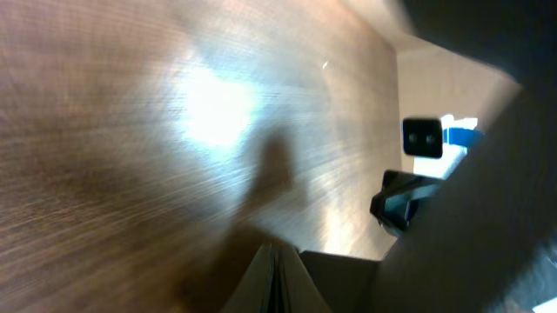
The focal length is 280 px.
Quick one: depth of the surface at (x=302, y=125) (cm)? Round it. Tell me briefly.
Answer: In camera coordinates, the surface at (x=302, y=125) has a depth of 31cm.
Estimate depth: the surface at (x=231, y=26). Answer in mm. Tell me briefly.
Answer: Along the camera's viewing axis, the surface at (x=231, y=26) is 211mm out.
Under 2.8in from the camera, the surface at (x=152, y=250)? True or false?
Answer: False.
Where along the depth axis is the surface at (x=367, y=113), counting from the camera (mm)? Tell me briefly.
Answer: Looking through the camera, the surface at (x=367, y=113) is about 536mm away.
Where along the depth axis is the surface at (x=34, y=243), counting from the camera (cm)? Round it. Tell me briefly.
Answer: The estimated depth of the surface at (x=34, y=243) from the camera is 11cm.
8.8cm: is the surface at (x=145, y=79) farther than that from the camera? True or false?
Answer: True.
